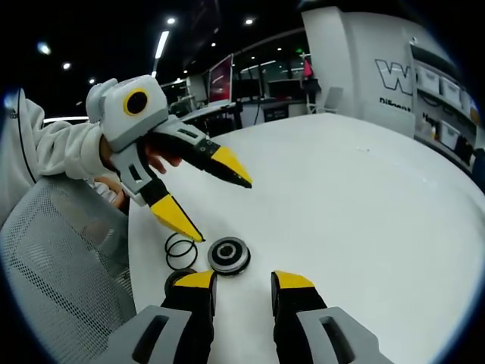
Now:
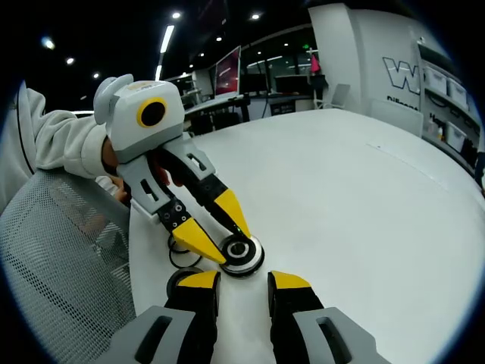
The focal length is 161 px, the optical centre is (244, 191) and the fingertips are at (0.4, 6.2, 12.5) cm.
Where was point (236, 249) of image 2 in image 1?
[225, 251]
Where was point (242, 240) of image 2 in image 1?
[230, 242]
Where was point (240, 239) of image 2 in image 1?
[229, 242]
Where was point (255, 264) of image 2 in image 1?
[241, 264]
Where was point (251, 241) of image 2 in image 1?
[239, 244]
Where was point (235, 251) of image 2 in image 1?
[223, 253]
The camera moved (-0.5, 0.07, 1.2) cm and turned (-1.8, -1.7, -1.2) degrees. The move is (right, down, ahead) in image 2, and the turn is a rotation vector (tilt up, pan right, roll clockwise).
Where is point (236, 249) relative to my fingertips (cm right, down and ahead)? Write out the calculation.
Same point in image 1: (225, 251)
Lens distortion: small
Without the rotation = (225, 251) rotated by (1.8, 1.7, 1.2) degrees = (229, 245)
Parallax in x = 229 - 236 = -7 px, too small to triangulate
Depth: about 13.4 cm
Right of the camera: about -0.7 cm
Down from the camera: about 5.1 cm
From the fingertips = (right, down, depth) - fingertips = (-0.7, 5.1, 13.4) - (0.4, 6.2, 12.5) = (-1.1, -1.1, 0.9) cm
Would the fingertips close on that exact spot? maybe
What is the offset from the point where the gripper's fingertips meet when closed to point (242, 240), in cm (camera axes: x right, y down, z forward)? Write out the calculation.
Same point in image 1: (230, 242)
Lens distortion: small
Without the rotation = (230, 242) rotated by (1.8, 1.7, 1.2) degrees = (234, 236)
Parallax in x = 234 - 242 = -8 px, too small to triangulate
Depth: about 14.0 cm
Right of the camera = (x - centre x) * depth / focal length = (242 - 244) * 14.0 / 161 = -0.2 cm
Down from the camera = (y - centre y) * depth / focal length = (240 - 191) * 14.0 / 161 = 4.3 cm
From the fingertips = (right, down, depth) - fingertips = (-0.2, 4.3, 14.0) - (0.4, 6.2, 12.5) = (-0.6, -1.9, 1.5) cm
Would the fingertips close on that exact spot? no
